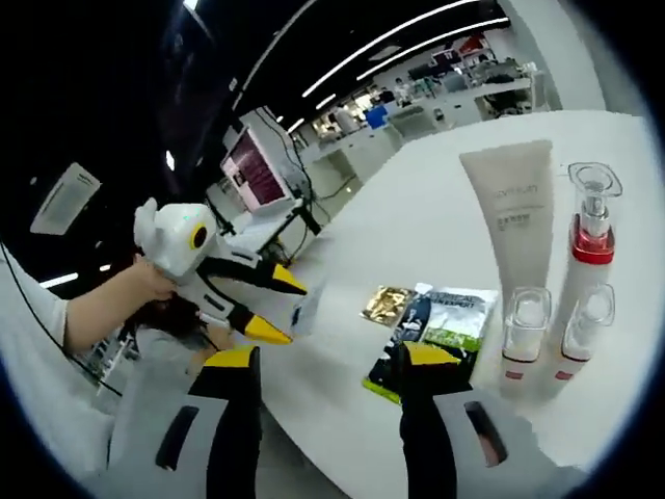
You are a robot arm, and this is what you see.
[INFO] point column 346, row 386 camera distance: 23.9 cm
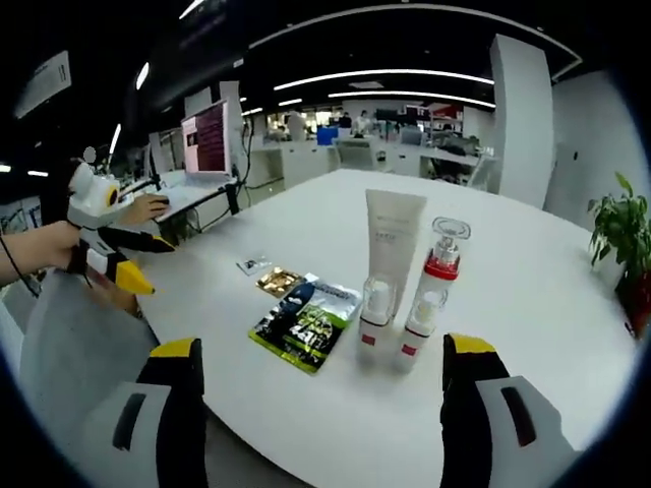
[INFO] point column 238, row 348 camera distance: 26.2 cm
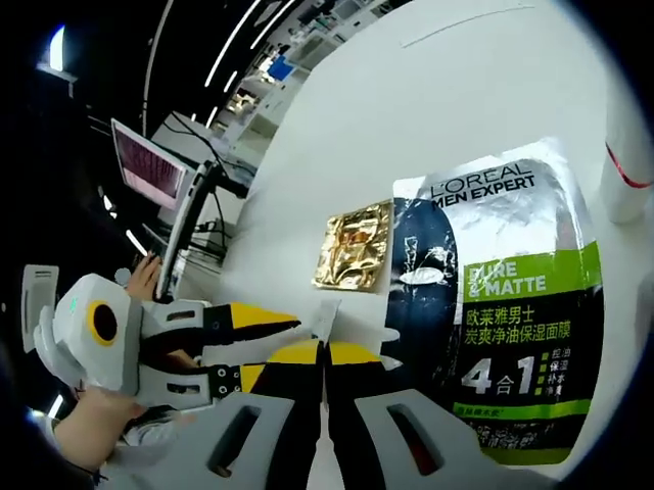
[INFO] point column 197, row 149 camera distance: 335.2 cm
